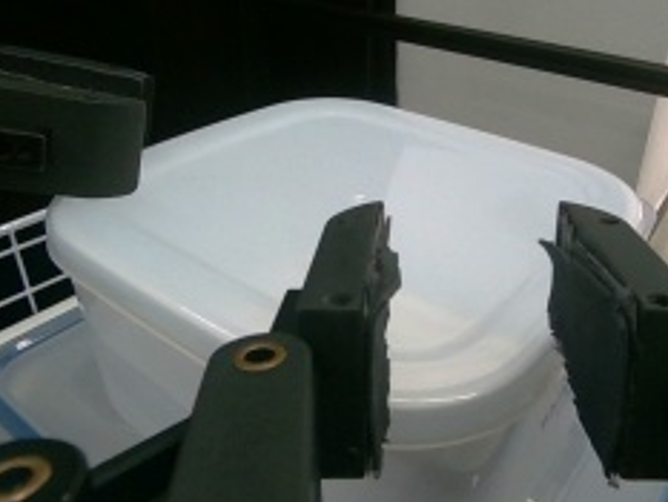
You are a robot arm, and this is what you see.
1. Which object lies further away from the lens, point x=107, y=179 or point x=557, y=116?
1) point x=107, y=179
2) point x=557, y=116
2
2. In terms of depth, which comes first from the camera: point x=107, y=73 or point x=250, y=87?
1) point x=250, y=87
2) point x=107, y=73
2
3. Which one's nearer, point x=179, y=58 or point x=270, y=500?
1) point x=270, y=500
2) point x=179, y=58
1
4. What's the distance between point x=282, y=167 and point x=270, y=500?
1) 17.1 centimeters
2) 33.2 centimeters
1
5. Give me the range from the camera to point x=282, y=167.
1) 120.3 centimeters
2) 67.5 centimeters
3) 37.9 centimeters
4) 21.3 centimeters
4
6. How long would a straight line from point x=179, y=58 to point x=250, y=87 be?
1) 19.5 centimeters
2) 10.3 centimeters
1
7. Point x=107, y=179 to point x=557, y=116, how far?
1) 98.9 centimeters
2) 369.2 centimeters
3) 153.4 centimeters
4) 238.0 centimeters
3
